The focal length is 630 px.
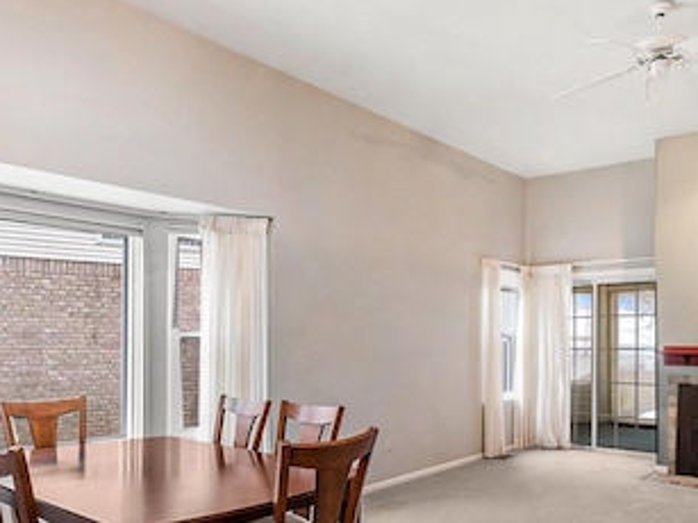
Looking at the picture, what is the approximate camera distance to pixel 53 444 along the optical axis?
3259mm

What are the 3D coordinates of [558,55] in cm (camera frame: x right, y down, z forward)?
(141, -135, 428)

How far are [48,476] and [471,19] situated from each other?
129 inches

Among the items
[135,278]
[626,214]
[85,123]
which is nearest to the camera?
[85,123]

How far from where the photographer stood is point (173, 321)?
4.47m

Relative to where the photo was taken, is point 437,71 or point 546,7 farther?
point 437,71

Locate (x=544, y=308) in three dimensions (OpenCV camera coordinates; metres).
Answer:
(2.29, 0.56, 7.10)

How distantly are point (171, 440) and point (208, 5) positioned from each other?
245 cm

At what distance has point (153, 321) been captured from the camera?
173 inches

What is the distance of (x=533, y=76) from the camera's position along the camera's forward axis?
4.63 m

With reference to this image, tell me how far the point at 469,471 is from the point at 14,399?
12.8 ft

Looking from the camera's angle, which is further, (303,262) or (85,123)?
(303,262)

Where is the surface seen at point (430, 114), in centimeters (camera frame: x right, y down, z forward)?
(72, -122, 550)

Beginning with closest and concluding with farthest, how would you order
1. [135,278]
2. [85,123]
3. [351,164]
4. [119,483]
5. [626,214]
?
[119,483], [85,123], [135,278], [351,164], [626,214]

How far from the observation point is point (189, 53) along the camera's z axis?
4195 millimetres

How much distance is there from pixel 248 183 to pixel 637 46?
256 cm

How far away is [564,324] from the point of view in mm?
6978

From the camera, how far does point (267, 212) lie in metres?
4.54

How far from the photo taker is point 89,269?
4249 millimetres

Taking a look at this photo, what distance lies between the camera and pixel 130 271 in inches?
174

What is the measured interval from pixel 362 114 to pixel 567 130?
1919 millimetres

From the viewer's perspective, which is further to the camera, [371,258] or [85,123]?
[371,258]

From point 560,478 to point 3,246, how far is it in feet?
15.7
